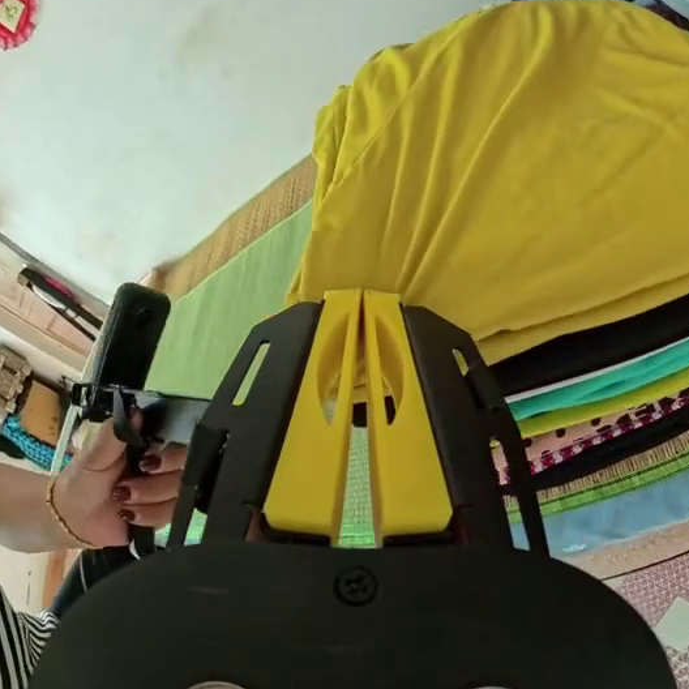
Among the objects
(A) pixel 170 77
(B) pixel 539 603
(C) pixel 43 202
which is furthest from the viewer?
(C) pixel 43 202

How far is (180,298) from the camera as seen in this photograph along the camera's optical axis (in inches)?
43.28

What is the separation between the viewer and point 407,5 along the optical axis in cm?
64.5

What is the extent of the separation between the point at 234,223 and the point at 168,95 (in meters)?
0.441

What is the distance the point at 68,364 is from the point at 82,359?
0.356 feet

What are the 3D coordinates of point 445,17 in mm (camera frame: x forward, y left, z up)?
(663, -250, 813)

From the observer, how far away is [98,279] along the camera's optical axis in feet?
4.777

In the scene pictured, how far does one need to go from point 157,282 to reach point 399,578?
1527mm

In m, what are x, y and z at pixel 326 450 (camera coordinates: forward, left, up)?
(0.074, 0.004, -0.022)

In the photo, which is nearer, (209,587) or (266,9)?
(209,587)

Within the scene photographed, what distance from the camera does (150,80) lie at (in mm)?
784

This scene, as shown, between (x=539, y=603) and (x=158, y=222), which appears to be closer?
(x=539, y=603)

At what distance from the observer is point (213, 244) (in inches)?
44.34

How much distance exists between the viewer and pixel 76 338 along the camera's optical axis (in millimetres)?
1944

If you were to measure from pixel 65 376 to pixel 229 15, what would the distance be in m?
2.559

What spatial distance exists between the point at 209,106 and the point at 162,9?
31.3 centimetres

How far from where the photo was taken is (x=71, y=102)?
31.33 inches

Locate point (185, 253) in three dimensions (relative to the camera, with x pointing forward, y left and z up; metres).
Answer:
(1.306, 0.614, 0.337)

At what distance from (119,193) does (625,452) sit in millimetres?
1475

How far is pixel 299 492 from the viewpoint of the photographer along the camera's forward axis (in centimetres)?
6.7

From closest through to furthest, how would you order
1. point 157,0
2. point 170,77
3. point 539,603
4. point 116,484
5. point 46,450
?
point 539,603, point 116,484, point 157,0, point 170,77, point 46,450

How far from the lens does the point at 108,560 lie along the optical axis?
632mm
